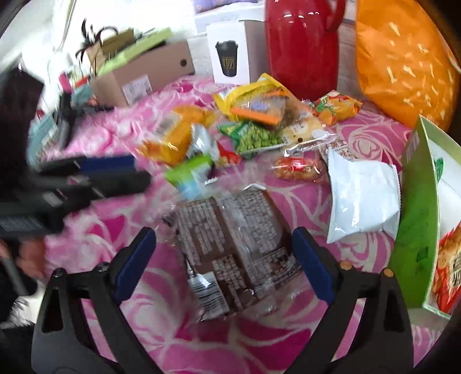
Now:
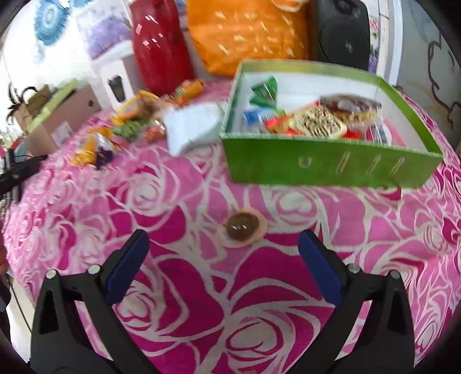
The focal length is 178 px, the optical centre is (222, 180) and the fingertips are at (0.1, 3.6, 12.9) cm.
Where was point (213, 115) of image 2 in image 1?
[394, 194]
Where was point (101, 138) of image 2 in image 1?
[203, 139]
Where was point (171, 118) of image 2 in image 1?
[341, 168]
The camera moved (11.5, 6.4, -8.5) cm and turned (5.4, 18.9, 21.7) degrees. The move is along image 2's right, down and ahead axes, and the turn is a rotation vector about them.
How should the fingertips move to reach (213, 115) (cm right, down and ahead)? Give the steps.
Same point in image 1: (394, 194)
Lens distortion: too large to triangulate
Estimated depth ≈ 22.0 cm
Right of the camera ≈ -1.1 cm
Down from the camera ≈ -8.5 cm
From the fingertips = (right, down, depth) - fingertips = (-1.1, -8.5, 22.0) - (0.1, 3.6, 12.9) = (-1.2, -12.1, 9.1) cm
Between the fingers? no
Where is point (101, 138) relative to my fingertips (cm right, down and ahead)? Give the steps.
Same point in image 1: (203, 139)
Lens distortion: too large to triangulate
Estimated depth ≈ 23.2 cm
Right of the camera ≈ -19.5 cm
Down from the camera ≈ -6.8 cm
From the fingertips = (right, down, depth) - fingertips = (-19.5, -6.8, 23.2) - (0.1, 3.6, 12.9) = (-19.6, -10.4, 10.3) cm
Between the fingers? no
